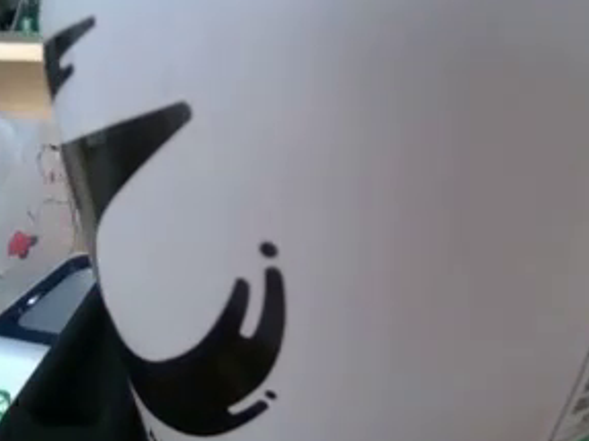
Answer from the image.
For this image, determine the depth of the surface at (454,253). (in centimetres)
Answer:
around 5.7cm
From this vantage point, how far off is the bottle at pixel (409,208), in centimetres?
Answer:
around 5.5cm
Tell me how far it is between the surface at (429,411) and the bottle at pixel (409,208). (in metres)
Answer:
around 0.022m
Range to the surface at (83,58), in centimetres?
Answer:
around 6.1cm
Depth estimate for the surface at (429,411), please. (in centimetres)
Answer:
around 6.4cm
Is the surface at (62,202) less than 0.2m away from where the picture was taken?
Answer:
no
